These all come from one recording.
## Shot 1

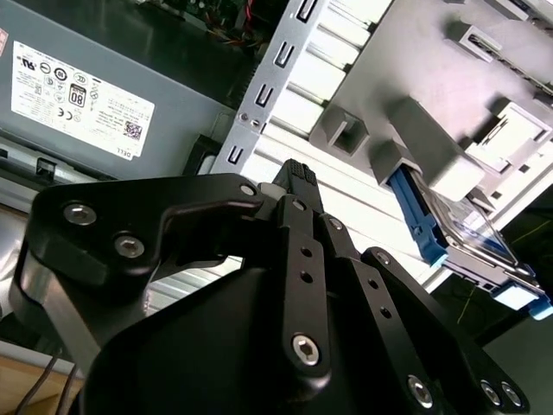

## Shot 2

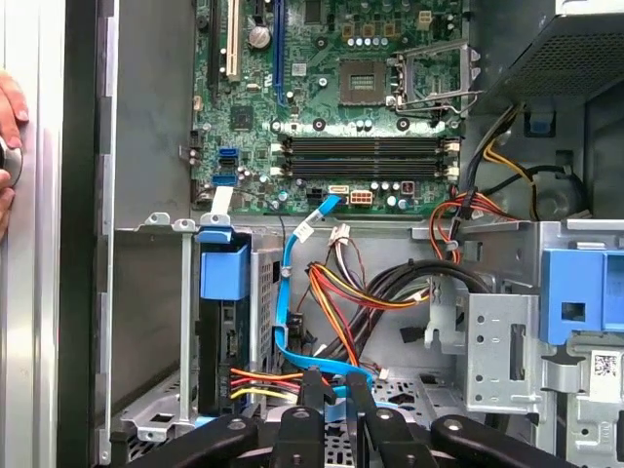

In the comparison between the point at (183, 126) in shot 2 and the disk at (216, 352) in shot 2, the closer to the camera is the disk at (216, 352) in shot 2.
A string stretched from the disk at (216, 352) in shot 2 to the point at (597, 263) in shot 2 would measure 20 cm.
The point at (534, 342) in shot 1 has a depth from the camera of 158 cm.
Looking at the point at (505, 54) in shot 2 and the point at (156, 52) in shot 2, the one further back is the point at (156, 52) in shot 2.
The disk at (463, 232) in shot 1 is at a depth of 27 cm.
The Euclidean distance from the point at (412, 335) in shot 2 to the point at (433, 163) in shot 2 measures 16 cm.
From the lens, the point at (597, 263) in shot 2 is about 18 cm away.
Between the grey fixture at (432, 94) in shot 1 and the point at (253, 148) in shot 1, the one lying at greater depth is the grey fixture at (432, 94) in shot 1.
